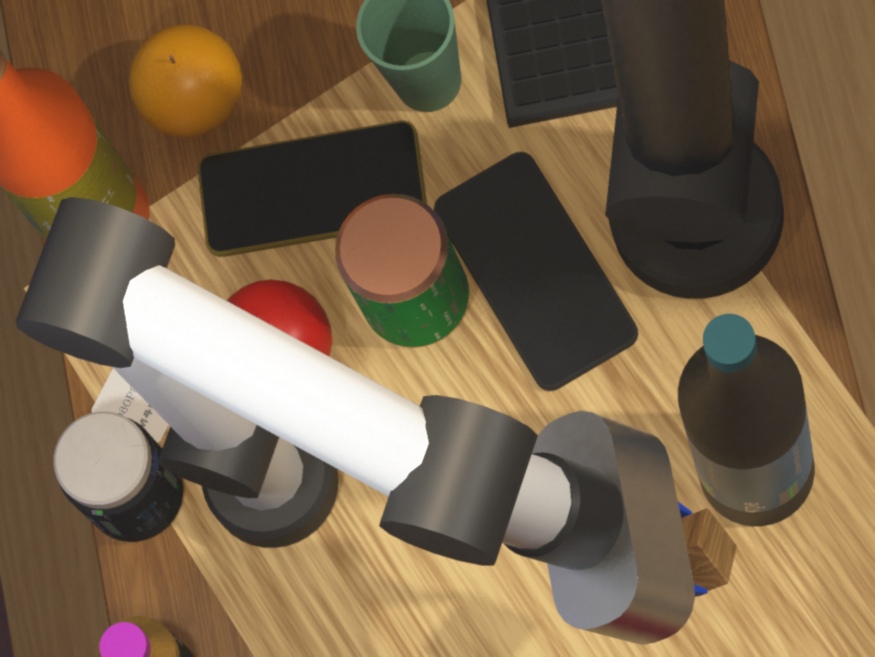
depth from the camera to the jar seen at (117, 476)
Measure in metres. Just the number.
2.10

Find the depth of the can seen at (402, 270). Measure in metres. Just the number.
2.10

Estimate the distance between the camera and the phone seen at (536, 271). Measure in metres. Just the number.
2.19

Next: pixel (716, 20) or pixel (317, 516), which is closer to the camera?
pixel (716, 20)

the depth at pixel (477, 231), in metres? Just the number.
2.21

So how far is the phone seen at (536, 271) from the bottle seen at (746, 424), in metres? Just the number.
0.30

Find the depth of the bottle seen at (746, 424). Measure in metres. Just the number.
1.93

